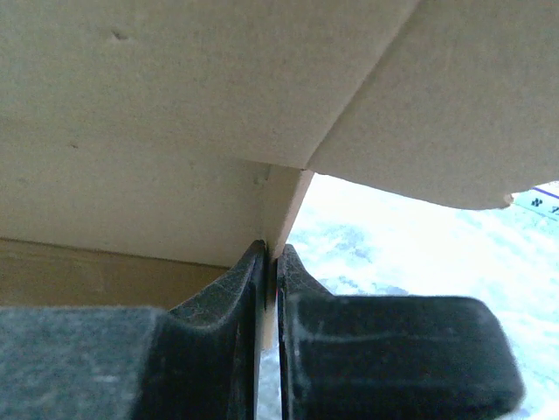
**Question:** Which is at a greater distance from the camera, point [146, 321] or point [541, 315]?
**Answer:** point [541, 315]

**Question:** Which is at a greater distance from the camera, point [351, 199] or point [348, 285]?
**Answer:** point [351, 199]

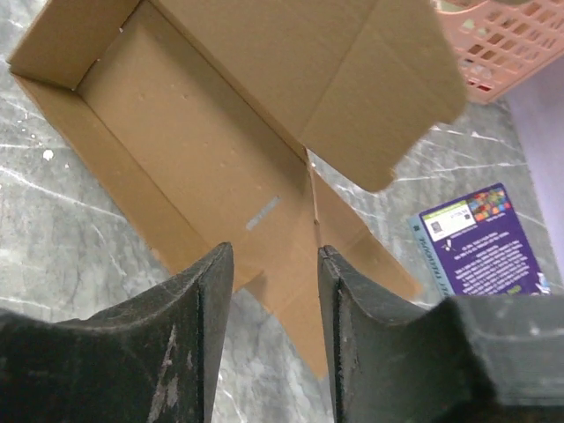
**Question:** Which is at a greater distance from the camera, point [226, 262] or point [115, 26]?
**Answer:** point [115, 26]

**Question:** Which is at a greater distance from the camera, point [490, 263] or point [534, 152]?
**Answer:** point [534, 152]

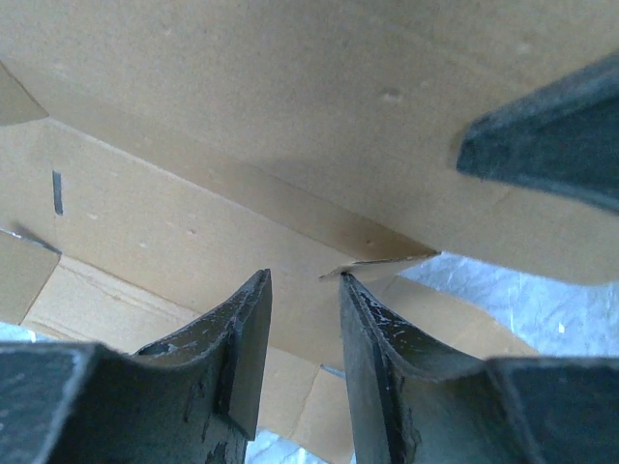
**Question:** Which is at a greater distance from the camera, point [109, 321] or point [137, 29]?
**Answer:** point [109, 321]

